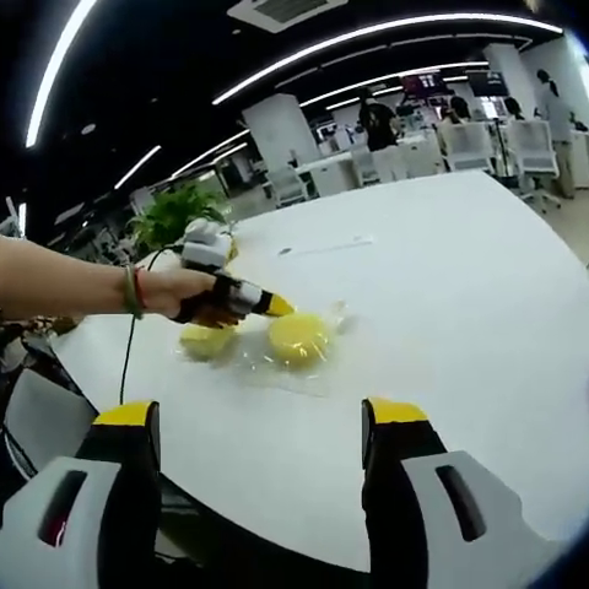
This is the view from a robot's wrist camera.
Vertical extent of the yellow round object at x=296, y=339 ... 4 centimetres
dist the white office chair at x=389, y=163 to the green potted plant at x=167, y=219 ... 253 centimetres
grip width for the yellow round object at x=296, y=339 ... 8 centimetres
